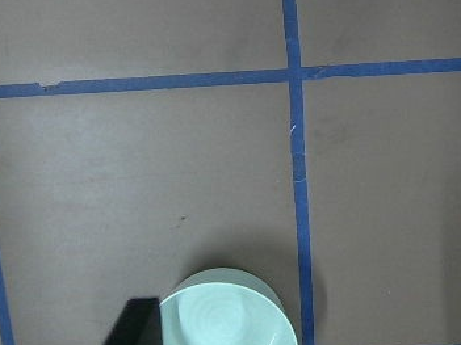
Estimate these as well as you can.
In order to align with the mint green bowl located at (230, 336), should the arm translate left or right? left
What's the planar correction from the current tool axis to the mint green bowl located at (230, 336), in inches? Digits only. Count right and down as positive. (-2.7, 7.1)
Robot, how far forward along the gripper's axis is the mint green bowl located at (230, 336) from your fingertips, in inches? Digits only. 12.4
